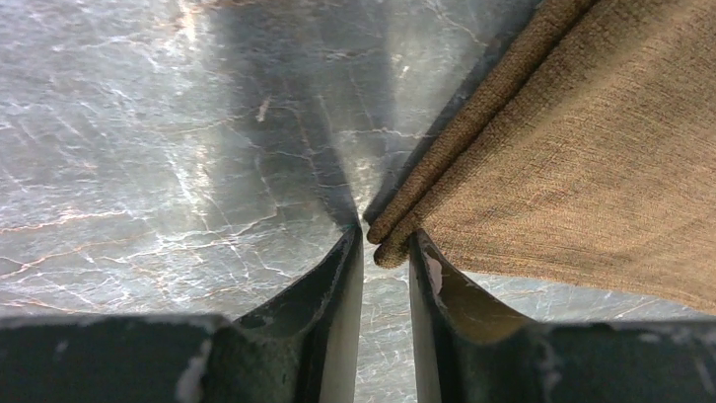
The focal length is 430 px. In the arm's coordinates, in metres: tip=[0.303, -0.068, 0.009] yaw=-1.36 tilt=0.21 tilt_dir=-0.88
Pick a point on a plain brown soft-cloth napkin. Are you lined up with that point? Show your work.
Plain brown soft-cloth napkin: pixel (608, 175)
Where the gripper would land: (383, 235)
Offset right in the image ≈ 0.078 m
Offset up in the image ≈ 0.016 m
Image right, in the arm's axes = (cos(yaw), sin(yaw)) = (cos(-1.36), sin(-1.36)) = (0.209, -0.978)
Image up, in the arm's axes = (-sin(yaw), cos(yaw)) = (0.978, 0.209)
Move = offset right · image right + offset up · image up = 0.078 · (0.209, -0.978) + 0.016 · (0.978, 0.209) = (0.032, -0.073) m
New position = tip + move = (0.303, -0.068) + (0.032, -0.073) = (0.335, -0.141) m
Distance to move = √(0.032² + (-0.073)²) = 0.080 m
Lined up (within 0.02 m)? 0.080 ≥ 0.02, so no
